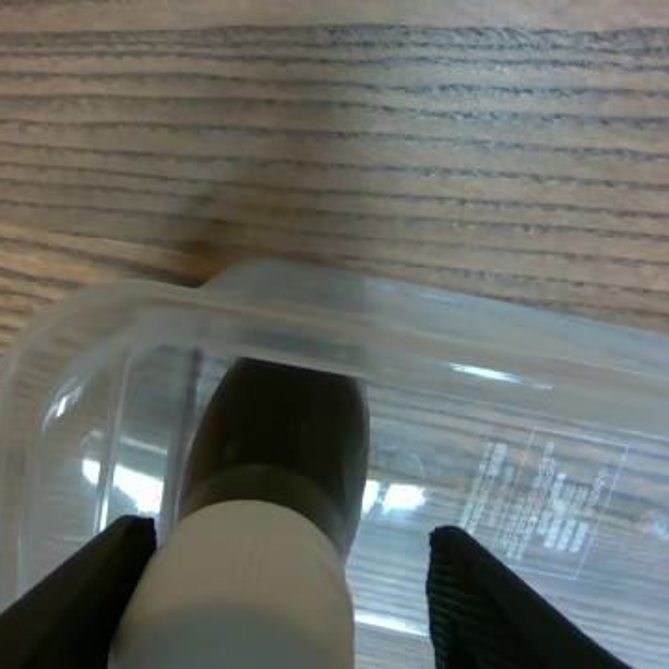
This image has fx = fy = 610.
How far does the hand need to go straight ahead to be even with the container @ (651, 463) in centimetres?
About 7.6 cm
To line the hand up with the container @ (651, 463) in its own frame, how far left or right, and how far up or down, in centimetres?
11.1 cm right, 4.3 cm down
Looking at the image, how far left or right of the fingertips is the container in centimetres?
11.1 cm right
